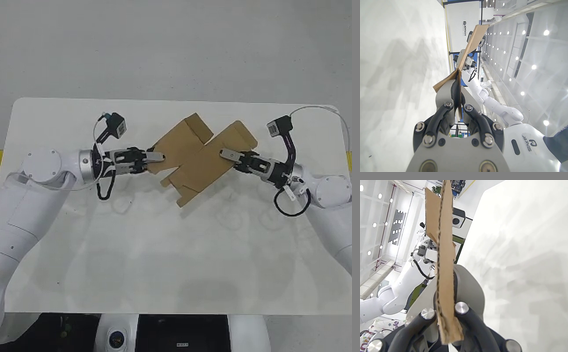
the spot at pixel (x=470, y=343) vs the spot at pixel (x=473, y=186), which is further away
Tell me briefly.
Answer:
The spot at pixel (x=473, y=186) is the farther one.
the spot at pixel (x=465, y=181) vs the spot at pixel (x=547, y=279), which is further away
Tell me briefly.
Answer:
The spot at pixel (x=465, y=181) is the farther one.
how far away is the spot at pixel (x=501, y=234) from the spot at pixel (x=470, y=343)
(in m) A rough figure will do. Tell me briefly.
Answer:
Best guess: 0.33 m.
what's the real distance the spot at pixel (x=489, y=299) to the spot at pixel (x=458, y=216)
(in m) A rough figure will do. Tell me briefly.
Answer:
My estimate is 0.21 m.
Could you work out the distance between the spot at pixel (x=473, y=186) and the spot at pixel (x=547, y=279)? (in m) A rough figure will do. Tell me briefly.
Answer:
About 3.63 m, straight-line.
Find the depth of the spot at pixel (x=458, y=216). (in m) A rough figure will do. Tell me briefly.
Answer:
0.33 m, roughly.
